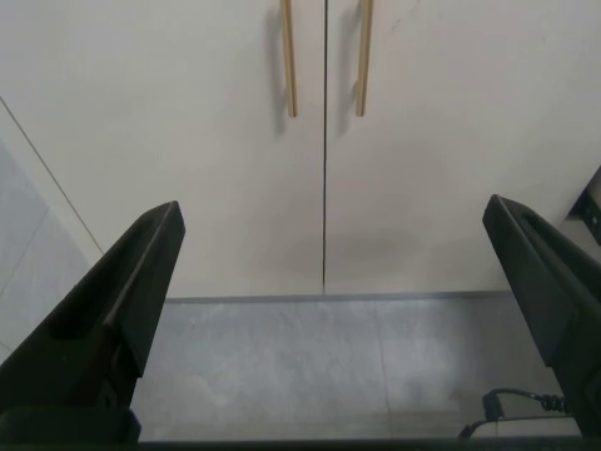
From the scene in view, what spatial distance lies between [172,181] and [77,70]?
177mm

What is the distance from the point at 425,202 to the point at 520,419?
0.335 meters

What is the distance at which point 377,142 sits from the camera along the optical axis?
0.539m

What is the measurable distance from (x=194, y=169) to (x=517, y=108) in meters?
0.424

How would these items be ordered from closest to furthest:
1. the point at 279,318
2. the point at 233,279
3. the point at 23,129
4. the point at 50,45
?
1. the point at 50,45
2. the point at 23,129
3. the point at 233,279
4. the point at 279,318

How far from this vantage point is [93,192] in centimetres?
58.4

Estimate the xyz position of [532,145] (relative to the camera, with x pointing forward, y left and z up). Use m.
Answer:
(0.551, -0.316, 0.108)

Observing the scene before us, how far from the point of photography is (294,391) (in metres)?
0.788

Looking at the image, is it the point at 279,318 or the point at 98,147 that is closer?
the point at 98,147

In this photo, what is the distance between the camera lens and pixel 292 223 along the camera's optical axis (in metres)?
0.655

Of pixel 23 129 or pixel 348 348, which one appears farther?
pixel 348 348

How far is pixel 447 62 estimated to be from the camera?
1.491ft

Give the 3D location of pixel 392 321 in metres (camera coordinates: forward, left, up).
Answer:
(0.886, -0.201, -0.208)

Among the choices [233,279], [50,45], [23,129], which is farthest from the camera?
[233,279]

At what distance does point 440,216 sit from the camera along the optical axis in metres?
0.654

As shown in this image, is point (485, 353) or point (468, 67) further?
point (485, 353)

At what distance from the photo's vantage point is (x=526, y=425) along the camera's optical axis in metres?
0.546

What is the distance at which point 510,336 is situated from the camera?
862 mm

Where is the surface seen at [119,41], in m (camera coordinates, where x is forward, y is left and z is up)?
(0.426, 0.187, 0.190)

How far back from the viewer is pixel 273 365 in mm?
819

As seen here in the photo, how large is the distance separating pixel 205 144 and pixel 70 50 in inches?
6.86

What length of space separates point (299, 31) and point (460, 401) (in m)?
0.714

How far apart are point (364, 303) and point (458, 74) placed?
1.866 feet
